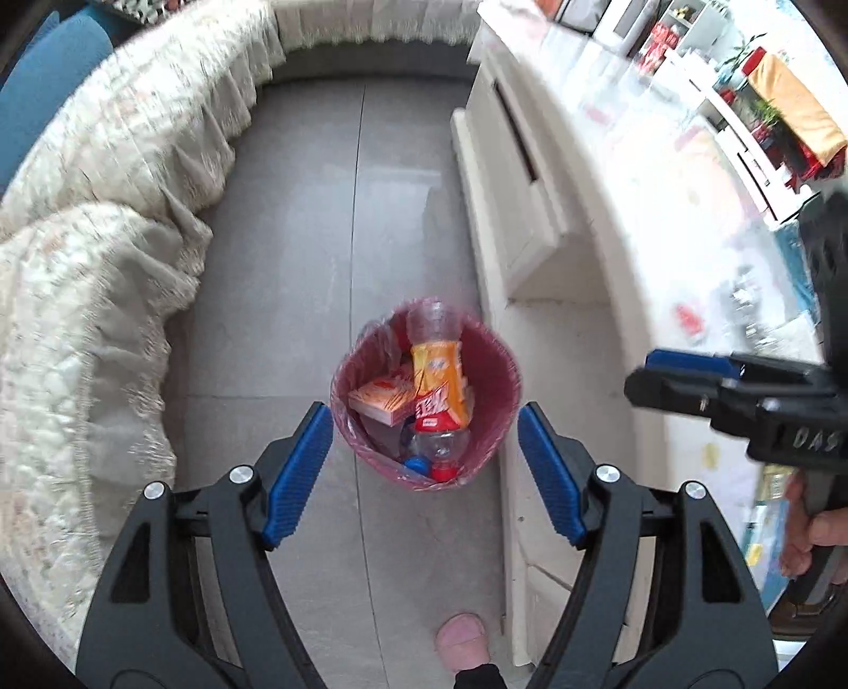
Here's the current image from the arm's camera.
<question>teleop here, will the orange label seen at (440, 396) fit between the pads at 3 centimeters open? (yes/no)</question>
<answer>No.</answer>
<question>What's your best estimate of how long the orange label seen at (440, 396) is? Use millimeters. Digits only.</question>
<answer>101</answer>
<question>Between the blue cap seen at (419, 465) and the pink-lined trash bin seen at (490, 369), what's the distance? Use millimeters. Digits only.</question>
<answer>166</answer>
